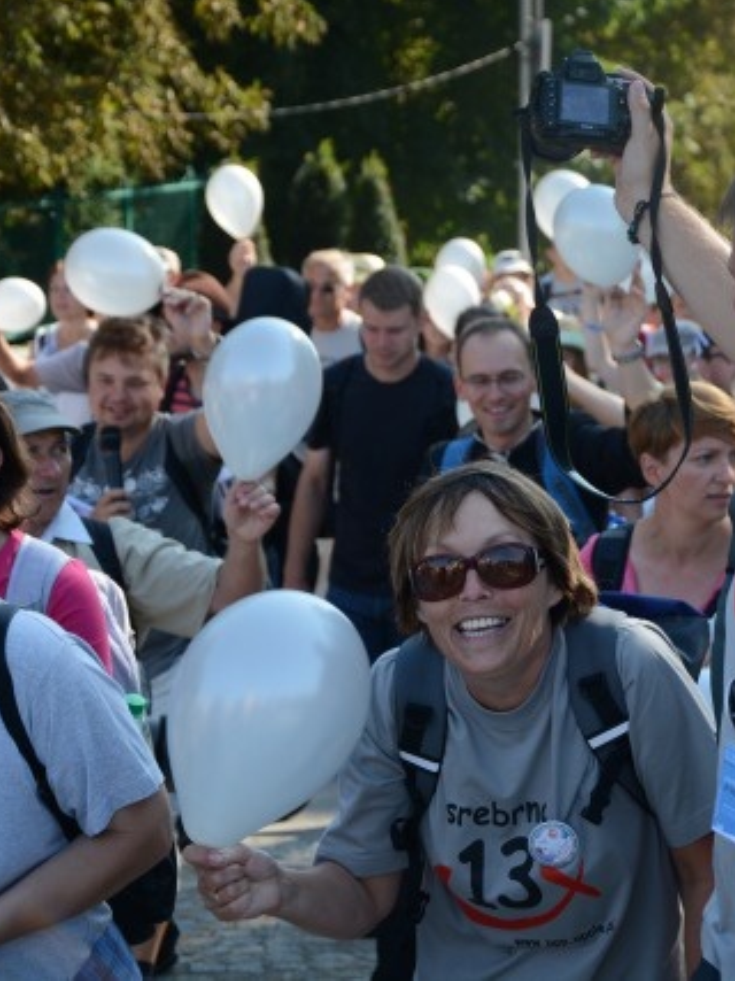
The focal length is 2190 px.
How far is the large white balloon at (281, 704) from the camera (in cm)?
321.5
